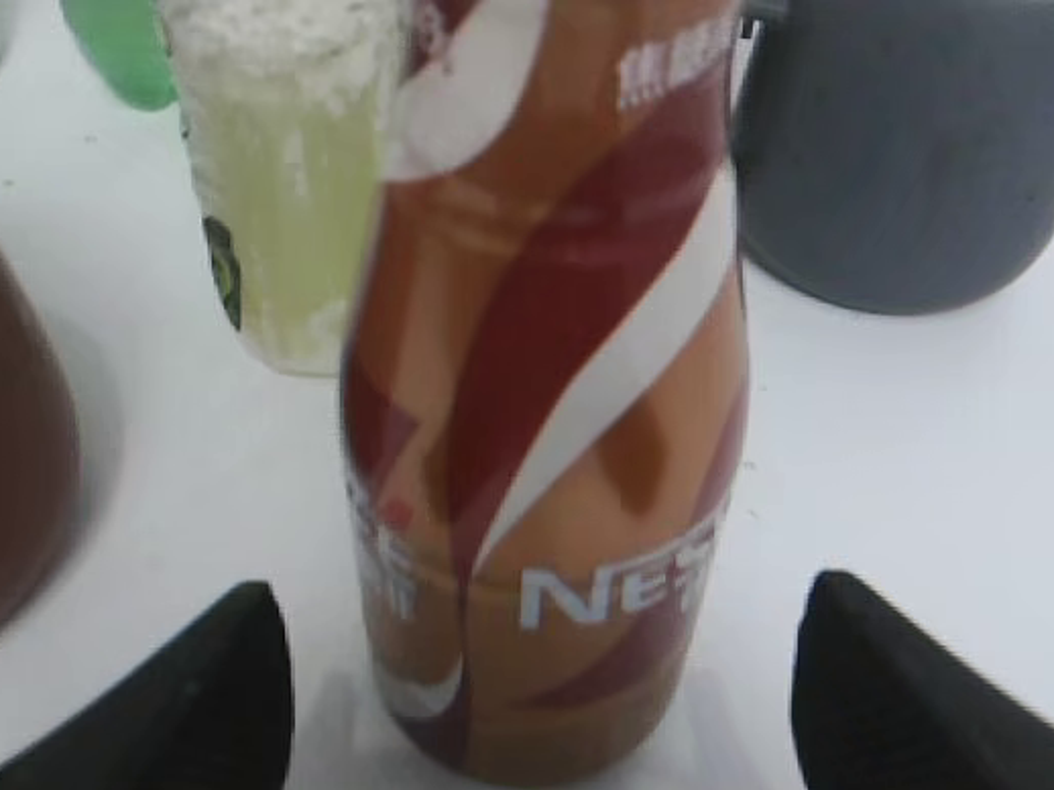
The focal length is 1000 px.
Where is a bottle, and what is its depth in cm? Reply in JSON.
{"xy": [544, 375], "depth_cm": 10.8}
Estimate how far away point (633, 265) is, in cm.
10.3
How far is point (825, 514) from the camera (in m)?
0.213
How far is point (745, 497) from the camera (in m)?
0.215
